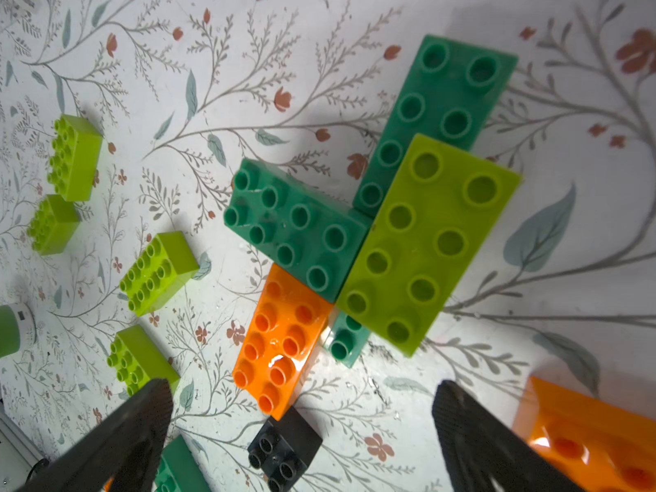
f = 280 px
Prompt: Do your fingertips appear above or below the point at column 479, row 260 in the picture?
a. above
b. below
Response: b

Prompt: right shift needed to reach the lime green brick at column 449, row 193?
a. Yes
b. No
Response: a

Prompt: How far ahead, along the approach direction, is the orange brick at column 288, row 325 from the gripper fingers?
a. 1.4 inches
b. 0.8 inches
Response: a

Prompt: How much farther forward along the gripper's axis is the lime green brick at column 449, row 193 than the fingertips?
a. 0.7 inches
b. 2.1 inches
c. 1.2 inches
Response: a

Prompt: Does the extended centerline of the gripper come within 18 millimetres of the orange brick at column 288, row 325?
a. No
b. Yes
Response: b

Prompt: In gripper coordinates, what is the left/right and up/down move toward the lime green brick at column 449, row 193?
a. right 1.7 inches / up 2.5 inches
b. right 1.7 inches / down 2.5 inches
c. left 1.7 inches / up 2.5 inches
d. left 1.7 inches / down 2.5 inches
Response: a

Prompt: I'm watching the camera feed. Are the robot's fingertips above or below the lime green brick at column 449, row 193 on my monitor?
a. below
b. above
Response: a

